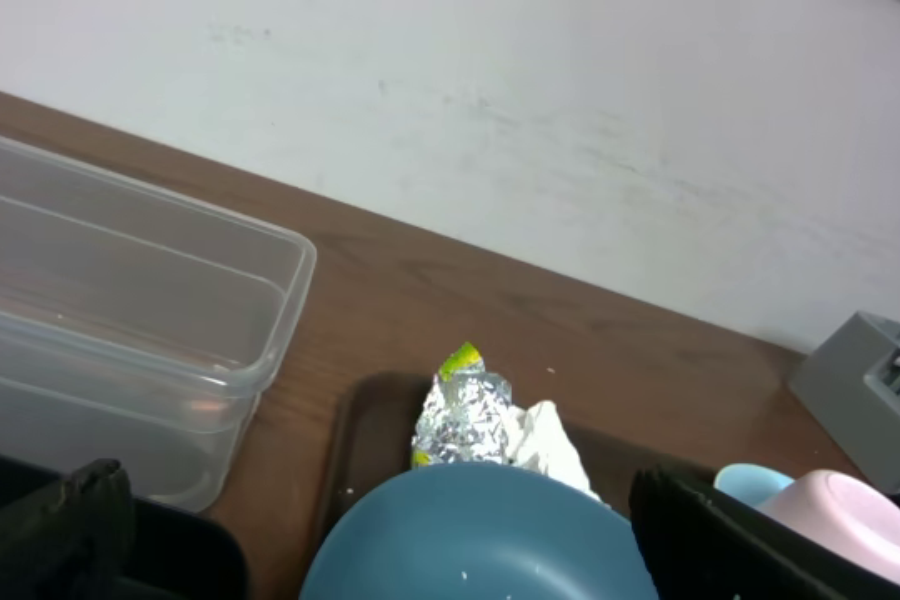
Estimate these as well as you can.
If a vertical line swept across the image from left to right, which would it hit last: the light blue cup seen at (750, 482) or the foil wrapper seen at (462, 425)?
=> the light blue cup
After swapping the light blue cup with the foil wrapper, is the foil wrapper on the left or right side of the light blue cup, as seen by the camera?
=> right
